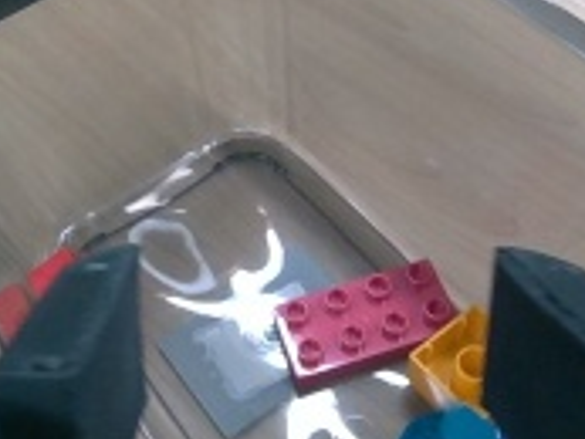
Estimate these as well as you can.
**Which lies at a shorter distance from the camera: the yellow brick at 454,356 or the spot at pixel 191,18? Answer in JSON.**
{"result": "yellow brick at 454,356"}

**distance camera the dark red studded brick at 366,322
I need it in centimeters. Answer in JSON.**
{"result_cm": 26.8}

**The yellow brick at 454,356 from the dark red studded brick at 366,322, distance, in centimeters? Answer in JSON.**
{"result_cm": 3.3}

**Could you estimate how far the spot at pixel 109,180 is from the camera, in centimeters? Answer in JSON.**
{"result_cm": 32.2}

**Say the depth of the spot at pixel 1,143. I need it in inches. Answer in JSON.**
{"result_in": 10.6}

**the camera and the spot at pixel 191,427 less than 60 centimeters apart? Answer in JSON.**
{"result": true}

